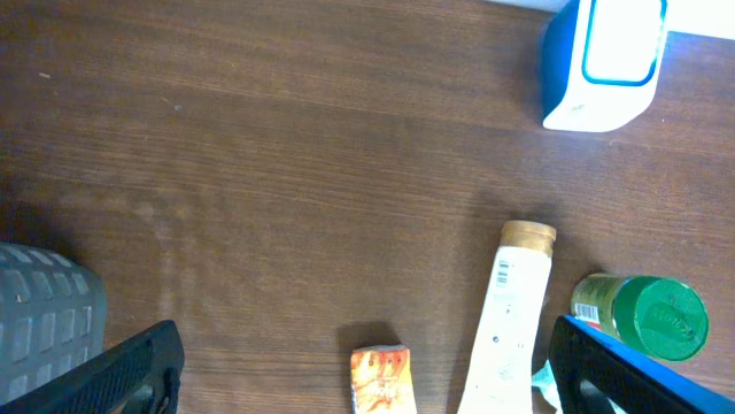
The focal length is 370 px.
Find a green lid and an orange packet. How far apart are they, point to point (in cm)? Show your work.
Green lid: pixel (662, 321), depth ≈ 30.1 cm
Orange packet: pixel (379, 362), depth ≈ 33.0 cm
Difference in the image plane ≈ 23.4 cm
Depth difference = 33.0 - 30.1 = 2.9 cm
Distance = √(difference in the image plane² + depth difference²) = √(23.4² + 2.9²) = 23.6 cm
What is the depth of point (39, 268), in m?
0.256
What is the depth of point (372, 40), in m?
0.403
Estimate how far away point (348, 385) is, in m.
0.351
